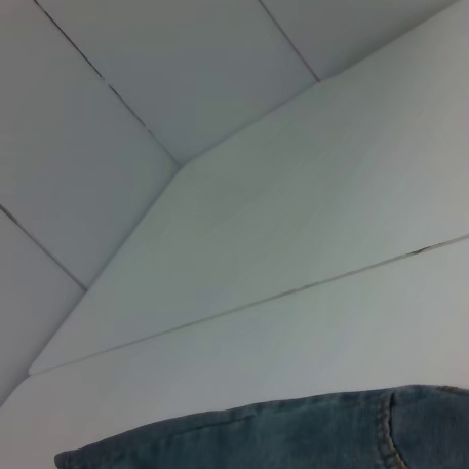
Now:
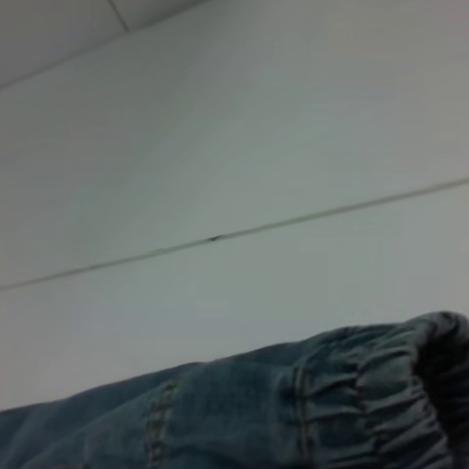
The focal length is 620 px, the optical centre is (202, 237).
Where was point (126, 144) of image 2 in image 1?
[328, 180]
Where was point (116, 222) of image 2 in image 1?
[326, 247]
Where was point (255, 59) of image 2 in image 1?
[444, 89]
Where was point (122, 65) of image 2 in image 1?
[316, 112]
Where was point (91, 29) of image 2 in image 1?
[285, 85]
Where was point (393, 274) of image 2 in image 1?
out of view
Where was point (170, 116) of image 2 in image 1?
[366, 151]
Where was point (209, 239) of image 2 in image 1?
[414, 252]
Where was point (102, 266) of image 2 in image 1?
[318, 284]
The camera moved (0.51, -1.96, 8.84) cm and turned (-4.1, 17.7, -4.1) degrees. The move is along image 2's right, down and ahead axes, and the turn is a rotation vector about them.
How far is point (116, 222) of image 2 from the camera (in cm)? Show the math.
Match in image 1: (326, 247)
Lens distortion: small
Without the rotation = (326, 247) rotated by (4.1, -17.7, 4.1) degrees = (133, 204)
Parallax in y = 204 − 222 = -18 px
Pixels from centre = 204 − 237 = -33 px
Depth = (focal length × move down − pixels from centre × move ahead) / parallax = (620 × (-1.96) − (-33) × 8.84) / (-18) = (-1215.2 − (-291.72)) / (-18) = -923.48 / (-18) = 51.3 cm
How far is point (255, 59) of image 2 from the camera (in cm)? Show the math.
Match in image 1: (444, 89)
Lens distortion: small
Without the rotation = (444, 89) rotated by (4.1, -17.7, 4.1) degrees = (254, 63)
Parallax in y = 63 − 59 = 4 px, too small to triangulate
Depth ≈ 64.6 cm
